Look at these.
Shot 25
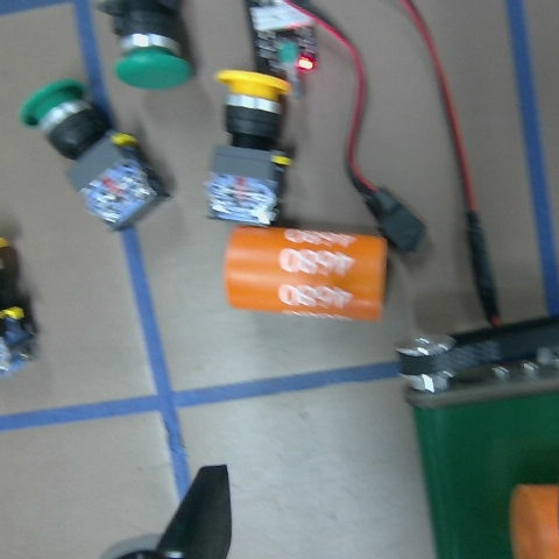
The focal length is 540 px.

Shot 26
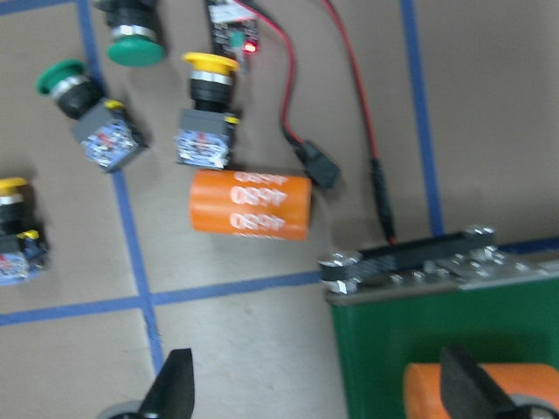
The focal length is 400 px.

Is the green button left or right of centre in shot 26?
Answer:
left
